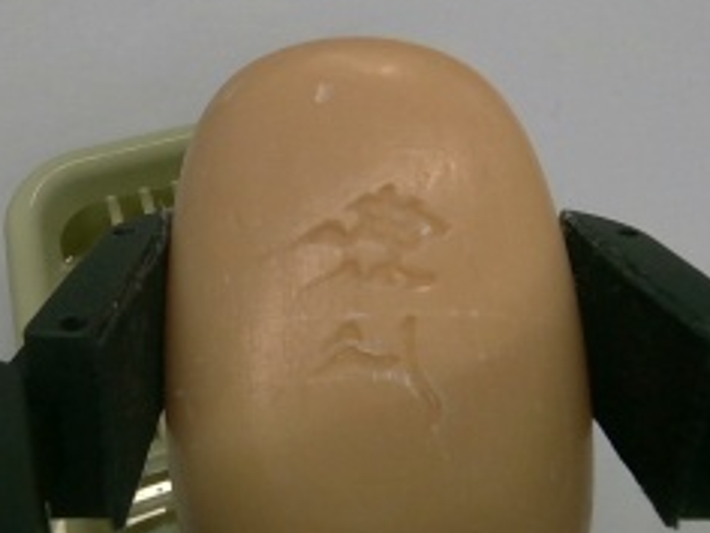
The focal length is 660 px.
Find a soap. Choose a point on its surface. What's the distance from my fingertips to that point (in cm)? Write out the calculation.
Where the fingertips would meet: at (353, 263), depth: about 11.4 cm
Soap: at (380, 402), depth: about 7.2 cm
Ahead = object depth - fingertip depth = 7.2 - 11.4 = -4.2 cm
Right of the fingertips: about 0.0 cm
Down from the fingertips: about 1.3 cm
Total distance = sqrt(ahead^2 + right^2 + down^2) = sqrt((-4.2)^2 + 0.0^2 + 1.3^2) = 4.4 cm
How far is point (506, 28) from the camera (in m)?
0.24
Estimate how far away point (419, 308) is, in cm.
7.6
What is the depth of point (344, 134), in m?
0.08
